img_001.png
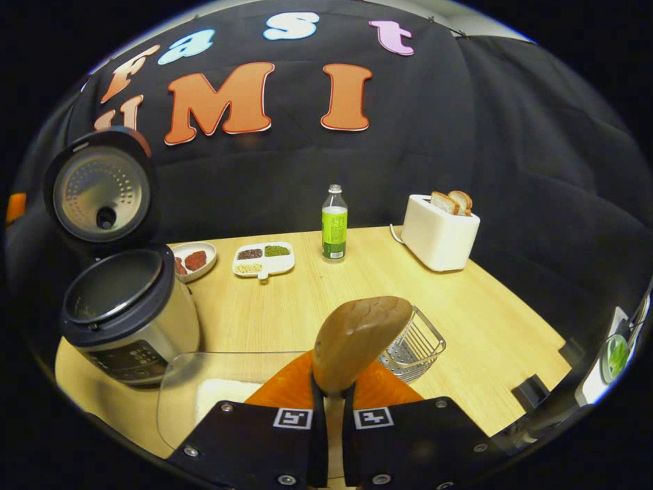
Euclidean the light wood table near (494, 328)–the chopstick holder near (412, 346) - 185 mm
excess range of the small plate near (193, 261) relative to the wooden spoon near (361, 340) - 460 mm
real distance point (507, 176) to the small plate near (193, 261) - 1085 mm
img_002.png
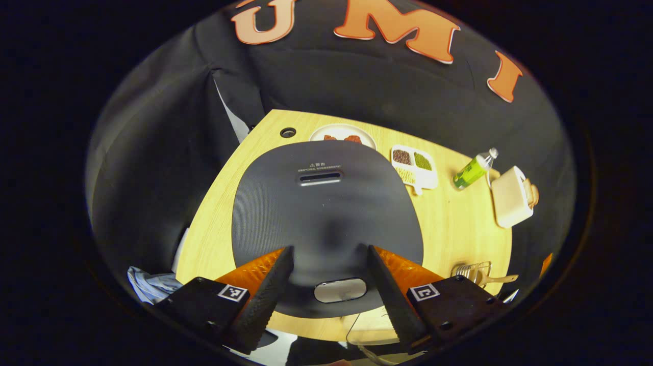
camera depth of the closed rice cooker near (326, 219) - 165 mm
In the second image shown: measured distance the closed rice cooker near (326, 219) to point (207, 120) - 901 mm
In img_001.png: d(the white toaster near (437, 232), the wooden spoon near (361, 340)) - 467 mm
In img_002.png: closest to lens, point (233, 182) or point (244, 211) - Point (244, 211)
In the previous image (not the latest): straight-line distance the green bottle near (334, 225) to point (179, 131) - 626 mm
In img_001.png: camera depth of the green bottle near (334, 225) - 505 mm
